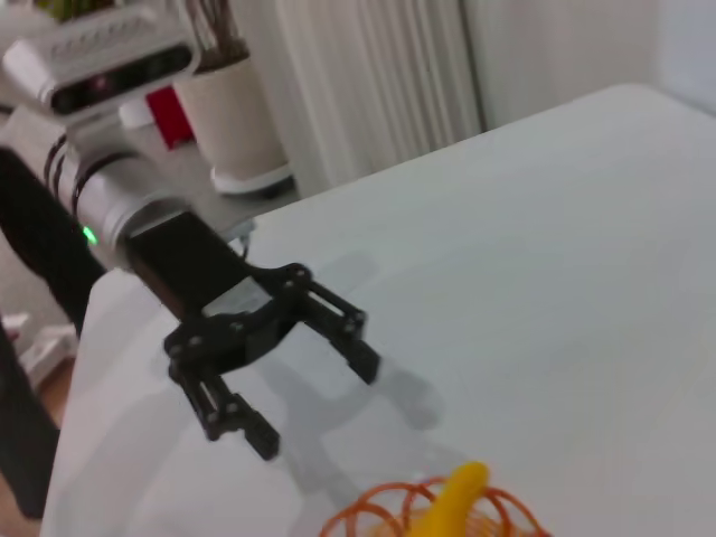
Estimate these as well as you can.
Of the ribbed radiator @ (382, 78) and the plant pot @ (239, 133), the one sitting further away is the plant pot.
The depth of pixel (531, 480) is 354 mm.
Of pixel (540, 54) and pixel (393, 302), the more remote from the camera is pixel (540, 54).
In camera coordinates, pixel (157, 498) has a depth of 421 mm.
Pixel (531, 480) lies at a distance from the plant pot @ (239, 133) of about 2200 mm.
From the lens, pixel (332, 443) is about 415 mm away.
